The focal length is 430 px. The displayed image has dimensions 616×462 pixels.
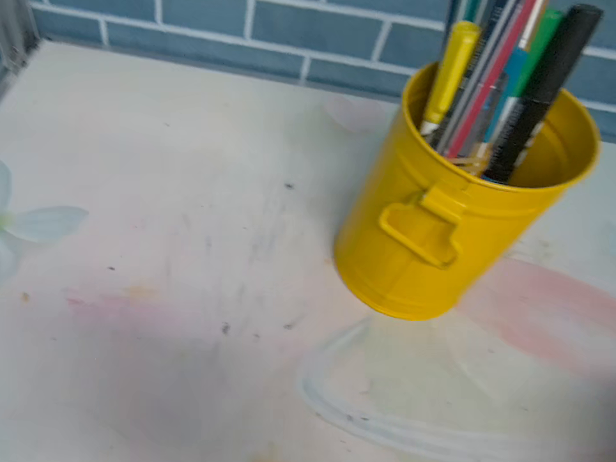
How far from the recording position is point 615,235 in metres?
0.41

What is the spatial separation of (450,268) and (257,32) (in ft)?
1.00

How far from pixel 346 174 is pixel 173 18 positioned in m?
0.24

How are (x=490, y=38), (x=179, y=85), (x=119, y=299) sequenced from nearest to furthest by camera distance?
(x=490, y=38), (x=119, y=299), (x=179, y=85)

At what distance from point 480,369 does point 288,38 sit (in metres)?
0.33

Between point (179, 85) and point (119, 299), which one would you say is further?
point (179, 85)

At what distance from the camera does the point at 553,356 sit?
326 millimetres

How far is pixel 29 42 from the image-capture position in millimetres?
447

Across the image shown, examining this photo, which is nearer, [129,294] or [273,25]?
[129,294]

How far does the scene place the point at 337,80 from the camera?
0.48 m

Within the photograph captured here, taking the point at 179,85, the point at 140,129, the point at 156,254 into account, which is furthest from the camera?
the point at 179,85

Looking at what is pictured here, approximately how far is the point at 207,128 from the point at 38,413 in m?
0.26

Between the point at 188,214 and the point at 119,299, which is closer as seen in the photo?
the point at 119,299

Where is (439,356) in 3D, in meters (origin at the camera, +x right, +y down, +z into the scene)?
(0.080, 0.078, 0.304)

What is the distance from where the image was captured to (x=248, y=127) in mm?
402

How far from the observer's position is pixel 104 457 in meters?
0.21

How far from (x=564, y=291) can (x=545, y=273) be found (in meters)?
0.02

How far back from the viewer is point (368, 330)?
0.990ft

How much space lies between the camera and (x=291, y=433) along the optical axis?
0.25 metres

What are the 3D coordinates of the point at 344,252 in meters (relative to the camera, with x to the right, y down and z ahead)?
(0.021, 0.016, 0.318)

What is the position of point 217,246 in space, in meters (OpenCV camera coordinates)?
(-0.068, 0.011, 0.315)

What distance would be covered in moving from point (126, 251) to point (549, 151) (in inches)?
10.17

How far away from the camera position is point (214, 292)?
290mm
